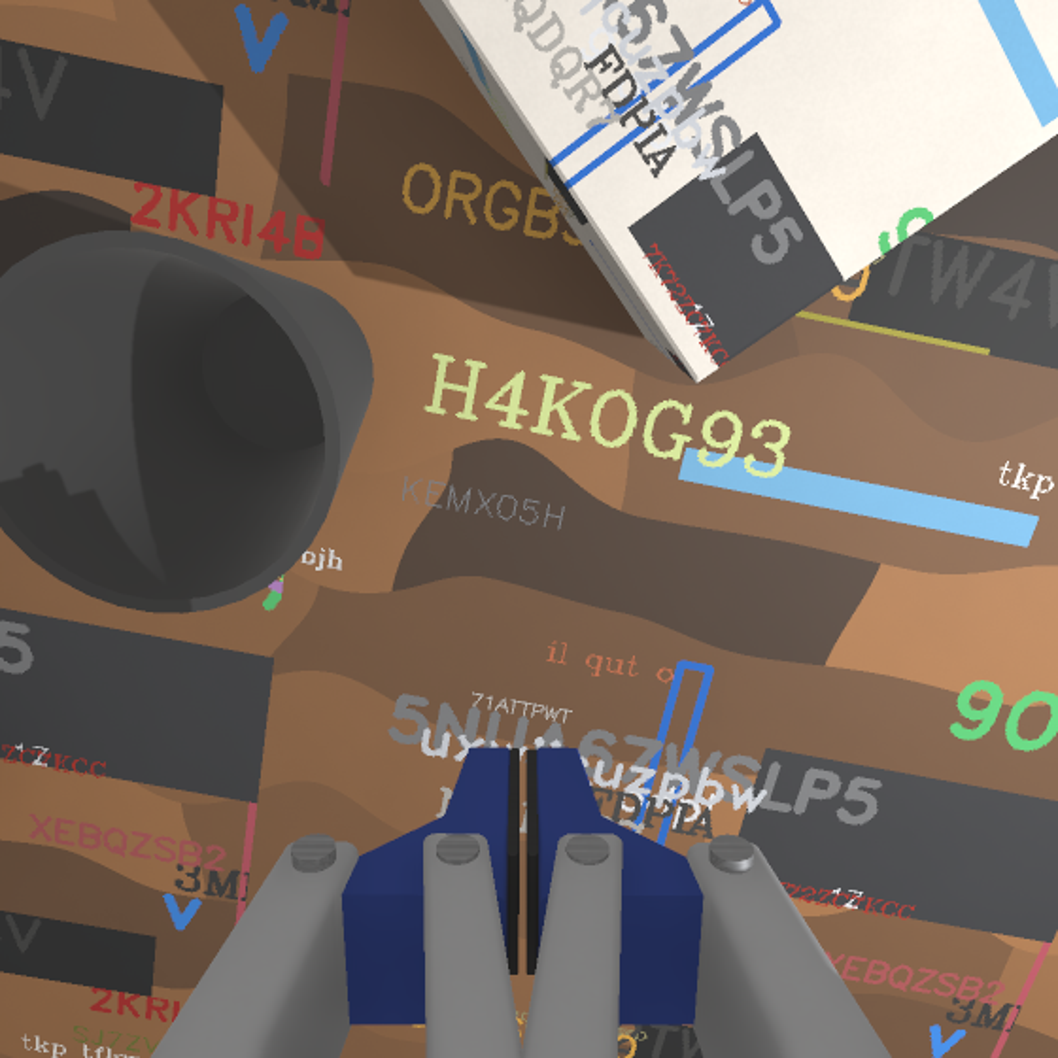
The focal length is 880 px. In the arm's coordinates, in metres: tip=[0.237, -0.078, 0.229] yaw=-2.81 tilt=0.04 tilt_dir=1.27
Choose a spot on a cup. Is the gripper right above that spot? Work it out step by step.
Cup: at (170, 418)
Going straight down, the gripper lands at: (535, 492)
Gap right in the picture ≈ -0.099 m
Gap up in the picture ≈ 0.028 m
Picture right, in the arm's axes = (cos(yaw), sin(yaw)) = (cos(-2.81), sin(-2.81)) = (-0.946, -0.326)
Picture up, in the arm's axes = (-sin(yaw), cos(yaw)) = (0.326, -0.946)
Move = gap right × picture right + gap up × picture up = -0.099 × (-0.946, -0.326) + 0.028 × (0.326, -0.946) = (0.103, 0.006) m
Goal = tip + move = (0.237, -0.078) + (0.103, 0.006) = (0.340, -0.072) m
Length of the move = √(0.103² + 0.006²) = 0.103 m
Lined up (within 0.02 m)? 0.103 ≥ 0.02, so no
